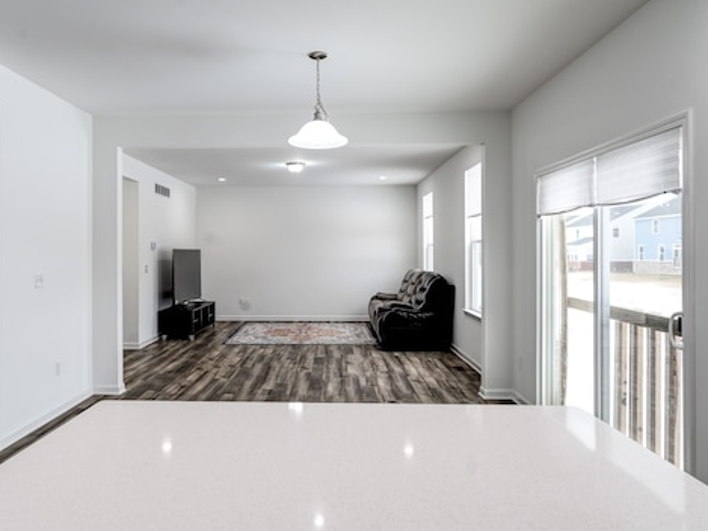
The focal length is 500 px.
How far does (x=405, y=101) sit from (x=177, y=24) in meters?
2.11

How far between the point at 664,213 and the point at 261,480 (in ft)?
8.07

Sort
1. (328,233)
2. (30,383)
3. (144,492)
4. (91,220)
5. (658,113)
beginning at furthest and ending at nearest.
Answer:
(328,233) > (91,220) > (30,383) > (658,113) > (144,492)

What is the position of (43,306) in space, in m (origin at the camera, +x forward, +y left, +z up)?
(3.73, 2.42, -0.32)

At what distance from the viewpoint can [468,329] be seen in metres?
5.95

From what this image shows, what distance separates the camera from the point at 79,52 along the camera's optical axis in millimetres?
3068

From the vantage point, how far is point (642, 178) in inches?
107

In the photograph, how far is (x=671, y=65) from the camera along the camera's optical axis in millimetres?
2472

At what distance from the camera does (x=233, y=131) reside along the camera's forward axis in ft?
15.0

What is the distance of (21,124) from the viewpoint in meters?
3.48

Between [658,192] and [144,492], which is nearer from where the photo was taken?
[144,492]

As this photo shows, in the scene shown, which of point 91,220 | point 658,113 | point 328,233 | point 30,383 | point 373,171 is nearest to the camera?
point 658,113

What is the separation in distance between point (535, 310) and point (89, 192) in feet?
13.3

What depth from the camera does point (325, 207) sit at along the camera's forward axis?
9.10 meters

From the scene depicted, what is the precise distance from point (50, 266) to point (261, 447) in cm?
353

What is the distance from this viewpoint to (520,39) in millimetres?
3082

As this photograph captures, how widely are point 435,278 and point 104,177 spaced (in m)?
4.16

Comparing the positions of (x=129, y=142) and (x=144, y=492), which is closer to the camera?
(x=144, y=492)

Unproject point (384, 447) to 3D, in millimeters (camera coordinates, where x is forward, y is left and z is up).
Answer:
(1139, -65, -407)

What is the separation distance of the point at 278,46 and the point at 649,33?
2041 millimetres

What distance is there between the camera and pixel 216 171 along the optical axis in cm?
736

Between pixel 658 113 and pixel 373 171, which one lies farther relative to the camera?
pixel 373 171

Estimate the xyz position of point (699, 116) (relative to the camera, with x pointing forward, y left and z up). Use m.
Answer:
(2.29, -1.52, 0.66)
